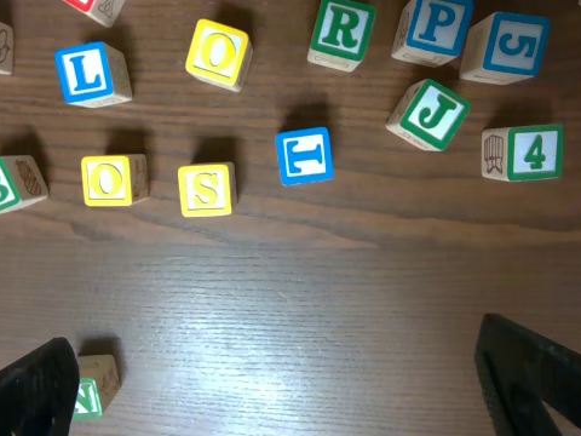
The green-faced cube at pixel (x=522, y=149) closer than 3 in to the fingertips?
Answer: no
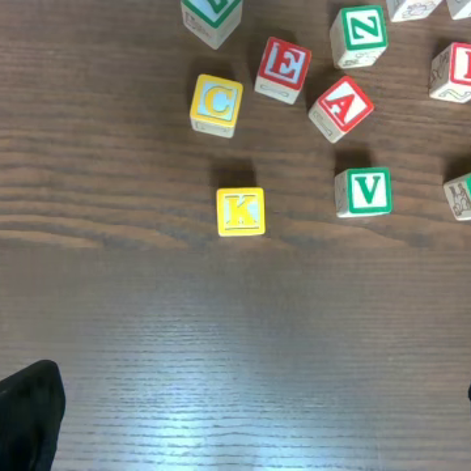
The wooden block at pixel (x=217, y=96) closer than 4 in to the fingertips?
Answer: no
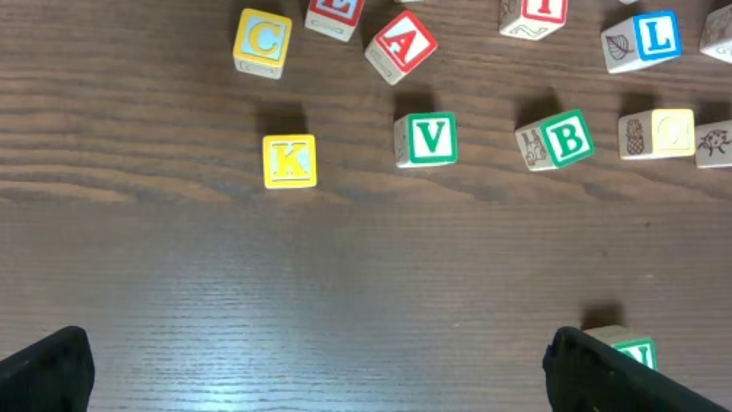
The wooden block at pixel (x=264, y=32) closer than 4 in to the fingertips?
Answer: no
